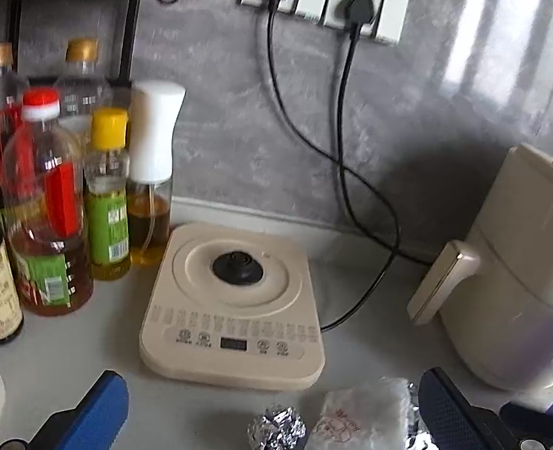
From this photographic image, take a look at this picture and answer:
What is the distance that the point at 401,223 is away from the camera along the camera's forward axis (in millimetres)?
506

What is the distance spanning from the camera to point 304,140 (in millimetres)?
429

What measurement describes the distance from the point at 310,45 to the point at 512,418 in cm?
39.6

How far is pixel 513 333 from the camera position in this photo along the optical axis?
0.332 m

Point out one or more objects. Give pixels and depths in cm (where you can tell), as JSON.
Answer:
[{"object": "cream appliance", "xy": [549, 269], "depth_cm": 29.6}, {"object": "crumpled foil ball", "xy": [276, 433], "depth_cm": 24.0}, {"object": "clear plastic bag", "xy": [363, 431]}]

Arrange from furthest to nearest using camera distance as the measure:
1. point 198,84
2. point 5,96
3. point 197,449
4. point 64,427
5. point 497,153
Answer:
point 497,153, point 198,84, point 5,96, point 197,449, point 64,427

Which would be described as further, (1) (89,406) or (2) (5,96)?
(2) (5,96)

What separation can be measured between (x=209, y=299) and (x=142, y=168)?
15.3cm

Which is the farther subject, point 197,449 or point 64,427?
point 197,449

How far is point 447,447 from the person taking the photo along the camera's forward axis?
0.082 metres

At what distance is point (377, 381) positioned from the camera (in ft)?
0.979

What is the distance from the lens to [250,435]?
0.241m

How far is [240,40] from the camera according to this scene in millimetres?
375

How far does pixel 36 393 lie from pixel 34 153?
0.202 m

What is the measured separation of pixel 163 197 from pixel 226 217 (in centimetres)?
10.0

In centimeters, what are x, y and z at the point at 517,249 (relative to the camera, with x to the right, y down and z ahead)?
(25.6, 1.8, 33.4)

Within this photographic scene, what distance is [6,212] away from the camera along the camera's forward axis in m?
0.264

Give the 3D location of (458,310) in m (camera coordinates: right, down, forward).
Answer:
(0.225, 0.099, 0.410)
